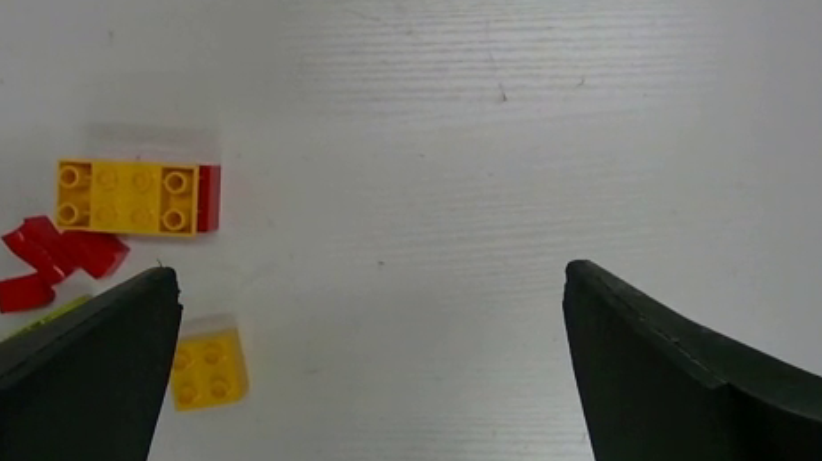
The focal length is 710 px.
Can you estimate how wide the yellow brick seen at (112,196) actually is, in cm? 3 centimeters
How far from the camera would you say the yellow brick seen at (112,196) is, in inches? 12 inches
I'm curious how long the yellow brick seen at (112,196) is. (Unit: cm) 6 centimeters
